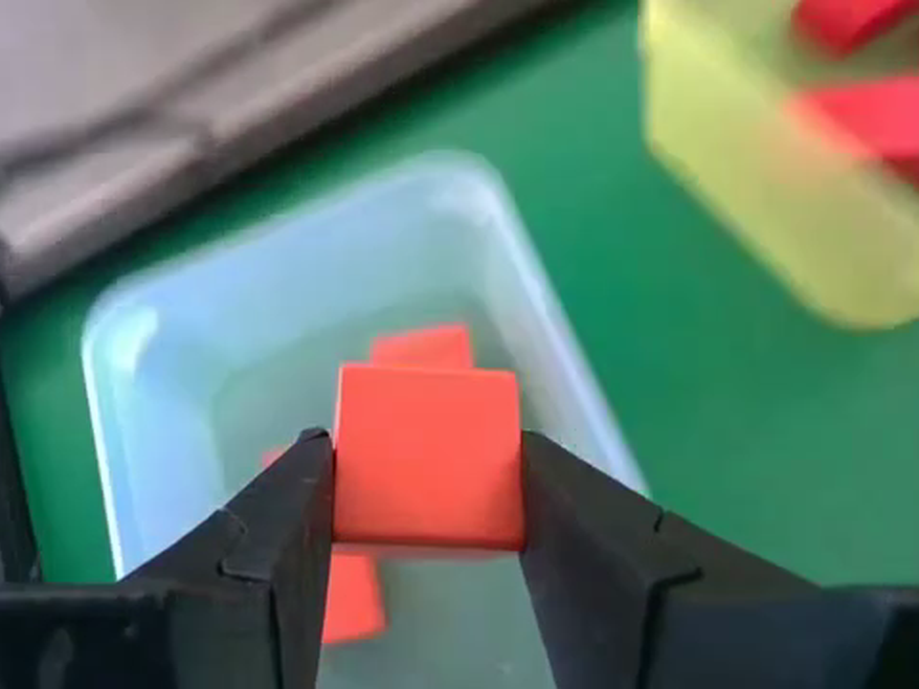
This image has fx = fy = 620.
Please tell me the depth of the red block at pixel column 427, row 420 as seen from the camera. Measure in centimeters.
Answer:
9.7
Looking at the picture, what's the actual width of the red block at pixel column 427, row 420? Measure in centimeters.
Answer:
2.8
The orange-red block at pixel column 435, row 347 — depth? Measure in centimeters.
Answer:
19.3
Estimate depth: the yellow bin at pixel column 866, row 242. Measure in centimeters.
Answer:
15.8
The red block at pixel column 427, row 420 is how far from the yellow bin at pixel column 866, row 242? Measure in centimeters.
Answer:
13.9
